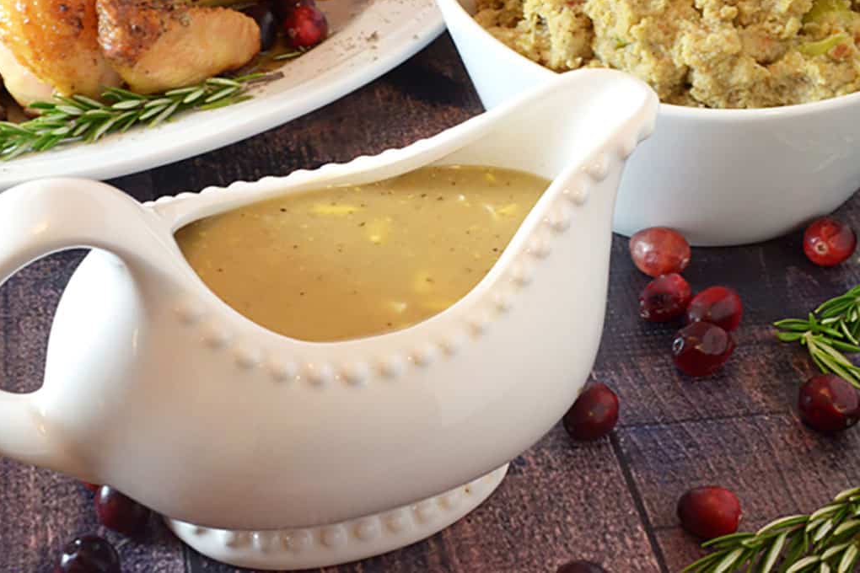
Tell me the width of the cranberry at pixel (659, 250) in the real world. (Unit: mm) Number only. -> 15
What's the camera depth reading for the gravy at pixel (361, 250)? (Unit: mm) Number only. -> 463
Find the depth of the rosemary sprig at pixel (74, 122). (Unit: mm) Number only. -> 610
